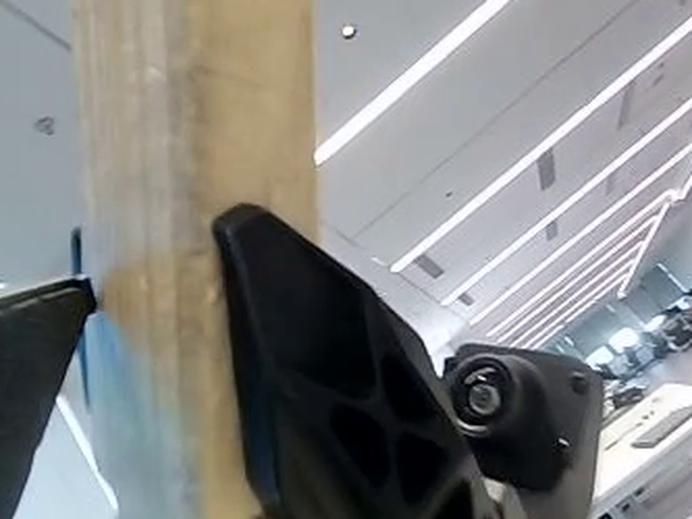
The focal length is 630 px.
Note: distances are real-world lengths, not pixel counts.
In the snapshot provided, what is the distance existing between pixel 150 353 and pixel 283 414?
2.1 cm

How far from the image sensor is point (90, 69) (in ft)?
0.31

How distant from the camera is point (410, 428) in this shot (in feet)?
0.28

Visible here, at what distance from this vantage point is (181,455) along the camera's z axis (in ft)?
0.28

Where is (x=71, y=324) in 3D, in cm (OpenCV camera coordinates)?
(-3.9, 0.9, 9.4)

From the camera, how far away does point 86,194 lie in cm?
9.6

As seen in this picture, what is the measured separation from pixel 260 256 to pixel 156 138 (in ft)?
0.07

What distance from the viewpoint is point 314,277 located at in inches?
3.39

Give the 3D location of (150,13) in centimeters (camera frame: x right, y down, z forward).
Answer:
(-2.5, -3.1, 8.3)

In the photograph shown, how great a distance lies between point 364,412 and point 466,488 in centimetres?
2.0

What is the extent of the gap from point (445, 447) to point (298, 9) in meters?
0.07

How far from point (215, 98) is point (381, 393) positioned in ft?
0.15

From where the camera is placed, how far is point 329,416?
0.263 feet

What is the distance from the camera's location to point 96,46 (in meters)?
0.09

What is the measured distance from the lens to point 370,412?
0.270 ft

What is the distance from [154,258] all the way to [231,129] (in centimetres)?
2.0

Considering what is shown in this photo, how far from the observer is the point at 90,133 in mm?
94

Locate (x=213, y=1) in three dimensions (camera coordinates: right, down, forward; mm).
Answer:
(-17, -33, 81)
